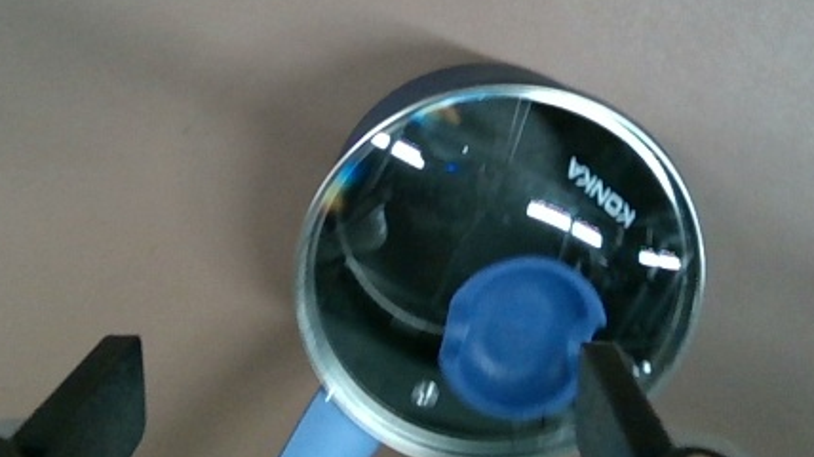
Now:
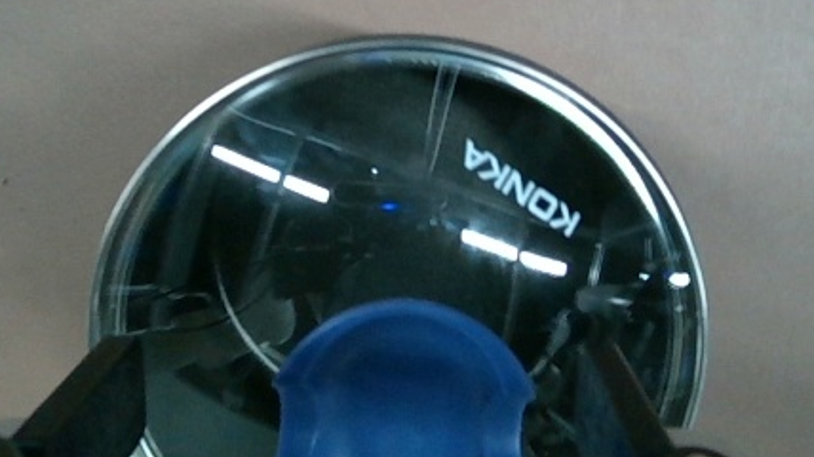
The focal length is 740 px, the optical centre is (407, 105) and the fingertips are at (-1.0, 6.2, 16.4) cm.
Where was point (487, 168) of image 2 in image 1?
[582, 177]
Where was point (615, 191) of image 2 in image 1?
[658, 200]
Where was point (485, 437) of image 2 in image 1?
[569, 344]
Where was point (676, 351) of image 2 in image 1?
[679, 308]
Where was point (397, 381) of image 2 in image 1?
[526, 305]
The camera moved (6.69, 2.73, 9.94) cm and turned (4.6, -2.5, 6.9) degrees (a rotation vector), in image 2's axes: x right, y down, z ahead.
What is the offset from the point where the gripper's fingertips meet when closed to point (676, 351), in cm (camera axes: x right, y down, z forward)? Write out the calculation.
Same point in image 1: (679, 308)
Lens distortion: small
Without the rotation = (679, 308) rotated by (-4.6, 2.5, -6.9) degrees = (751, 340)
Shift in x = 751 - 676 = 75 px
Pixels from centre = 751 - 407 = 344 px
Depth = (focal length * move right - pixels from centre * move ahead) / shift = (740 * 6.69 - 344 * 9.94) / 75 = (4950.6 - 3419.36) / 75 = 1531.24 / 75 = 20.4 cm
Right of the camera = (x - centre x) * depth / focal length = (676 - 407) * 20.4 / 740 = 7.4 cm
Down from the camera = (y - centre y) * depth / focal length = (351 - 105) * 20.4 / 740 = 6.8 cm
Offset = (right, down, depth) - fingertips = (7.4, 6.8, 20.4) - (-1.0, 6.2, 16.4) = (8.4, 0.6, 4.0) cm
If I closed now, would that point be between the fingertips? no
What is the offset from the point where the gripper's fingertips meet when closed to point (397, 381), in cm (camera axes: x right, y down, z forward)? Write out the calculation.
Same point in image 1: (526, 305)
Lens distortion: small
Without the rotation = (526, 305) rotated by (-4.6, 2.5, -6.9) degrees = (590, 354)
Shift in x = 590 - 397 = 193 px
Pixels from centre = 590 - 407 = 183 px
Depth = (focal length * move right - pixels from centre * move ahead) / shift = (740 * 6.69 - 183 * 9.94) / 193 = (4950.6 - 1819.02) / 193 = 3131.58 / 193 = 16.2 cm
Right of the camera = (x - centre x) * depth / focal length = (397 - 407) * 16.2 / 740 = -0.2 cm
Down from the camera = (y - centre y) * depth / focal length = (381 - 105) * 16.2 / 740 = 6.0 cm
Offset = (right, down, depth) - fingertips = (-0.2, 6.0, 16.2) - (-1.0, 6.2, 16.4) = (0.8, -0.2, -0.2) cm
If I closed now, would that point be between the fingertips? yes
